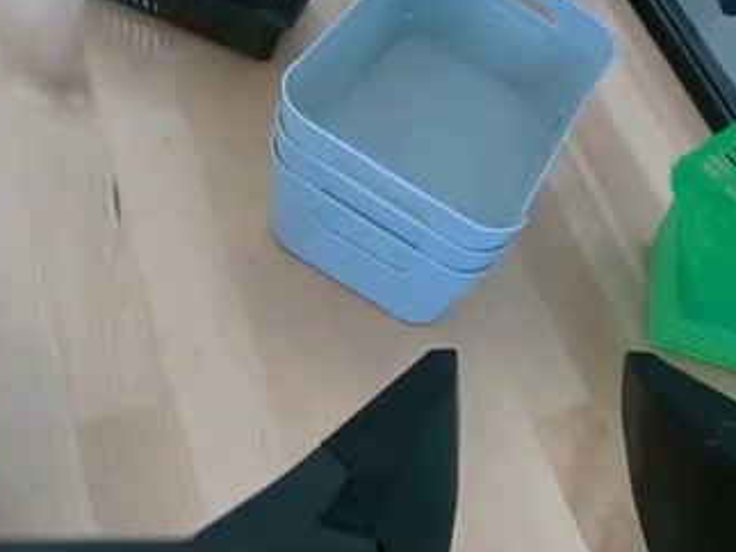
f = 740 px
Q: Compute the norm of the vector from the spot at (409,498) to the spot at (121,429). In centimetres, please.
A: 35.5 cm
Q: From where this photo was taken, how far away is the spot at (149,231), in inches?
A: 17.6 in
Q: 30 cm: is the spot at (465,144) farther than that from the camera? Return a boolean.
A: true
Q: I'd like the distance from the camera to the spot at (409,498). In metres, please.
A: 0.064 m
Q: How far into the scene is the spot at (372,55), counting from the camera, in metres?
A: 0.487 m
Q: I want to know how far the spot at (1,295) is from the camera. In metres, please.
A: 0.412 m
